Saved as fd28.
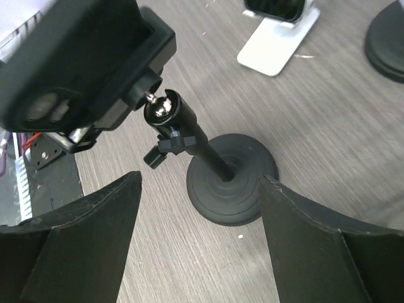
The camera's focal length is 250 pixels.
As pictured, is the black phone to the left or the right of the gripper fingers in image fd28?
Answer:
right
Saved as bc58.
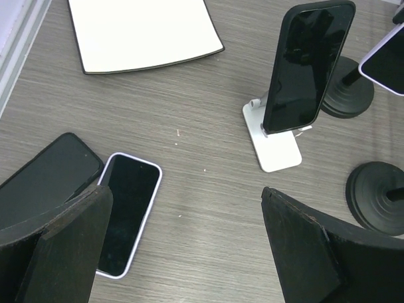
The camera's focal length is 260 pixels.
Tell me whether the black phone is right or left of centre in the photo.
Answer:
right
